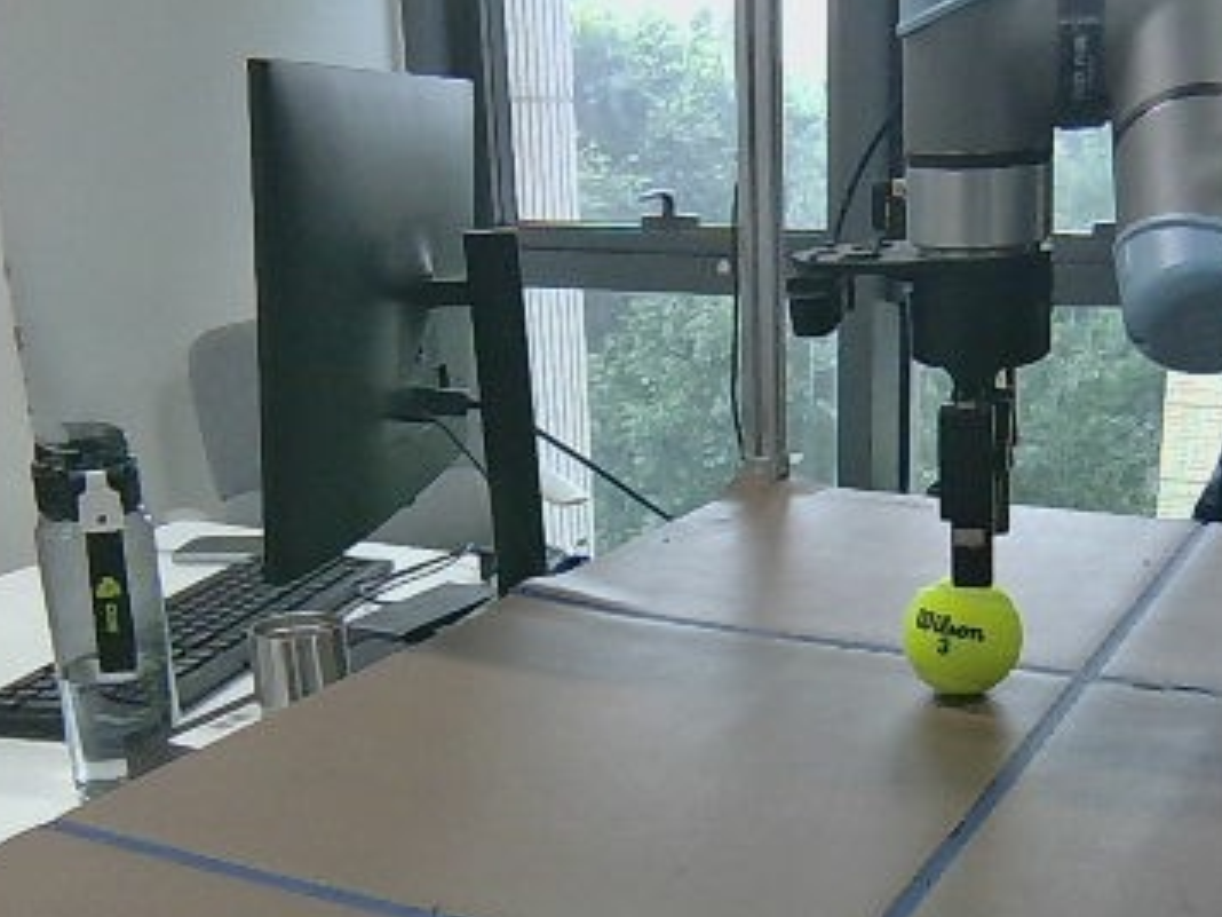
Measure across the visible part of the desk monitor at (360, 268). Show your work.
True span ≈ 31.9 cm
Endpoints: (360, 70), (360, 540)
Span in the image = 540 - 70 = 470 px
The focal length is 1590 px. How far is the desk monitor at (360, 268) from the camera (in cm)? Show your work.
Distance = focal length × true span / span in the image = 1590 × 31.9 / 470 = 107.9 cm
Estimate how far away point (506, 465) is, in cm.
124.9
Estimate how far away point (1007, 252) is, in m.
0.792
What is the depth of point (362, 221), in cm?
108.6
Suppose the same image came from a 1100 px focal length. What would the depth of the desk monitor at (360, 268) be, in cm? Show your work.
Distance = focal length × true span / span in the image = 1100 × 31.9 / 470 = 74.7 cm
